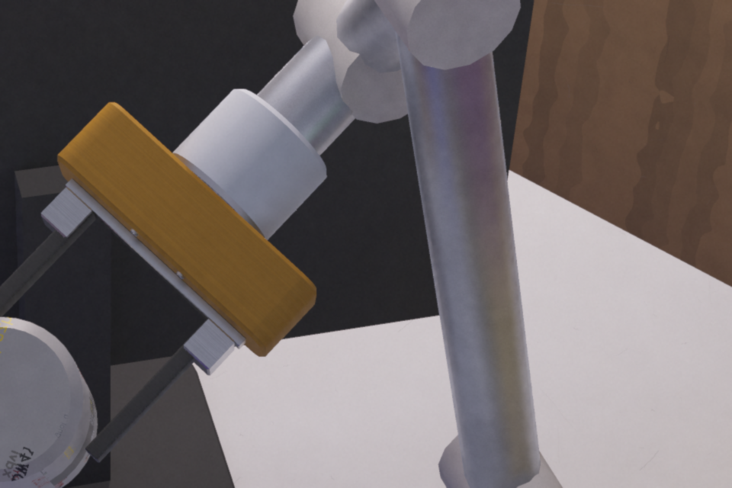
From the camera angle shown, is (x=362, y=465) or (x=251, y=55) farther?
(x=362, y=465)

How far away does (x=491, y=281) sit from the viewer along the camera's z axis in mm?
1388

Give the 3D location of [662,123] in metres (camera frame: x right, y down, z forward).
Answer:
(0.272, -0.111, 2.253)

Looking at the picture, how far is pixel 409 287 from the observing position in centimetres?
168.2

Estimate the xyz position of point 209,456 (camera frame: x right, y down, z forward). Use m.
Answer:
(-0.109, 0.148, 1.712)

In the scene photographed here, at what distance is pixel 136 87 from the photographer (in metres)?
1.494

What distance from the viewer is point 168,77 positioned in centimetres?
149.6

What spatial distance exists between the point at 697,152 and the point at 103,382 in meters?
0.803

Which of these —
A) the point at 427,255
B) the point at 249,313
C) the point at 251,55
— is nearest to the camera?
the point at 249,313

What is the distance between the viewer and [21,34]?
144.3 centimetres

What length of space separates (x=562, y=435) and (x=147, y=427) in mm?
296

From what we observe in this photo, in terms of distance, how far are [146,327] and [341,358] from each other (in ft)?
0.703

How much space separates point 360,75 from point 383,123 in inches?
9.12

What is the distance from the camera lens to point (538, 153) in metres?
2.373

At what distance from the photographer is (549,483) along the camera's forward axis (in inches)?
60.61

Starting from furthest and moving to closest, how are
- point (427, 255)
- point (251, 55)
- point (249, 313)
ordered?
point (427, 255), point (251, 55), point (249, 313)

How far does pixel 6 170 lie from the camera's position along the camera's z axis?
1510 mm

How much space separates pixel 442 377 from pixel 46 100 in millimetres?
443

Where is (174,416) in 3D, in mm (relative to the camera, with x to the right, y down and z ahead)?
(-135, 122, 1738)

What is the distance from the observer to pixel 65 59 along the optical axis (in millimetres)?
1464

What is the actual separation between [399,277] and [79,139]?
0.393 metres

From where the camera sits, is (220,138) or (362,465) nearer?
(220,138)
